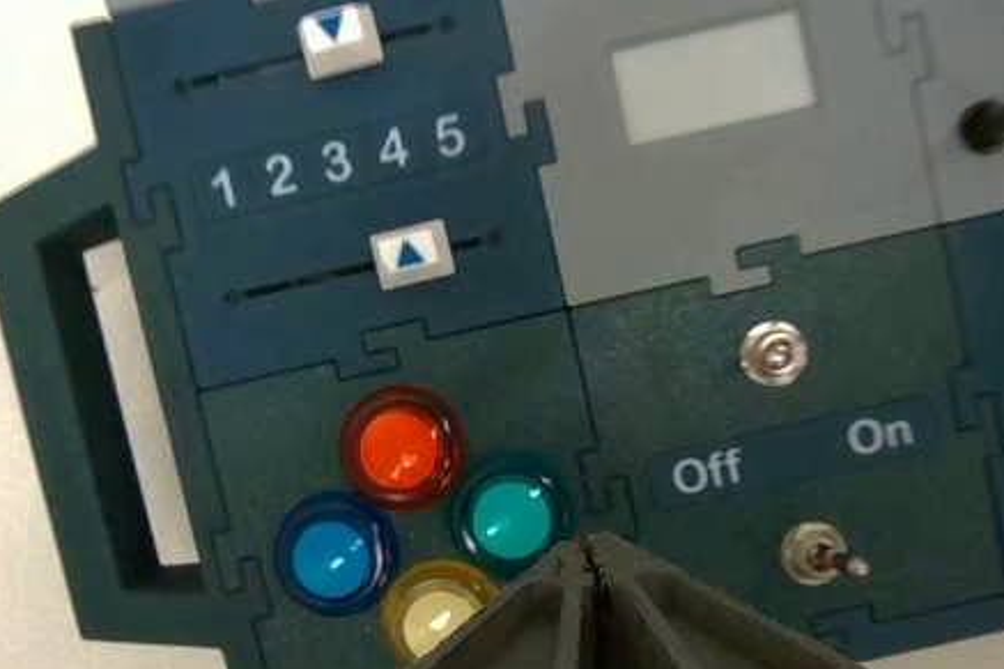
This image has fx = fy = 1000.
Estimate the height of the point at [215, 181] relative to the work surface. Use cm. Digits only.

8.7

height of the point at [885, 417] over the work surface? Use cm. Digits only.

8.7

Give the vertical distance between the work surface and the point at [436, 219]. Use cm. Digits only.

8.7

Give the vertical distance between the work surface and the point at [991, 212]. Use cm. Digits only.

8.6

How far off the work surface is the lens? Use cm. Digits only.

34.8

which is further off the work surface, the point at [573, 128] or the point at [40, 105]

point at [573, 128]

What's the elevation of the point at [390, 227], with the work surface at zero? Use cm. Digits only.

8.7

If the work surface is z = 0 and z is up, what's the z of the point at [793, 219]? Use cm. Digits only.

8.6

